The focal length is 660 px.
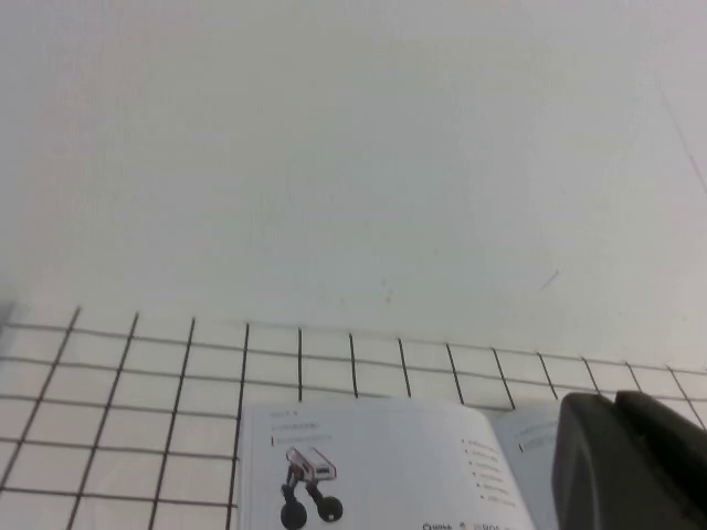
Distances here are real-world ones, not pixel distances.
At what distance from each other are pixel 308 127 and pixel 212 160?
8.0 cm

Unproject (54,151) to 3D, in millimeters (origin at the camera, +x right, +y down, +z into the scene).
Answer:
(-223, -93, 510)

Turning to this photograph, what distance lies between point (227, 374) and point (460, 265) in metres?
0.229

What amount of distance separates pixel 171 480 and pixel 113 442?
5.4 centimetres

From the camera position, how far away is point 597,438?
0.093 metres

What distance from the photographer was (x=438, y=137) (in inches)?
20.97

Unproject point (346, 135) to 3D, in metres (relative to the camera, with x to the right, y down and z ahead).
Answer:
(-0.002, -0.109, 0.523)

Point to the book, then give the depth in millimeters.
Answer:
[387,465], 502 millimeters

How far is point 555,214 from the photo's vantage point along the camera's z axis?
0.585 metres

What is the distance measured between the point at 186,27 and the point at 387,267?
0.261 meters

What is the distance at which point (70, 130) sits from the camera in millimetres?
501

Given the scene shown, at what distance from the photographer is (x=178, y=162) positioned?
522mm

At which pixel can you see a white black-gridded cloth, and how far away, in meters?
(134, 387), 0.520 meters

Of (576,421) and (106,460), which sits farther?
(106,460)

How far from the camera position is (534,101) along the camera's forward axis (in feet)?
1.712

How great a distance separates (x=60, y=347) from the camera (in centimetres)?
53.9

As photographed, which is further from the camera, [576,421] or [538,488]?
[538,488]

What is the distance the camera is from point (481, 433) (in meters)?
0.548

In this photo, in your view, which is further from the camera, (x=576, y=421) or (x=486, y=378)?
(x=486, y=378)
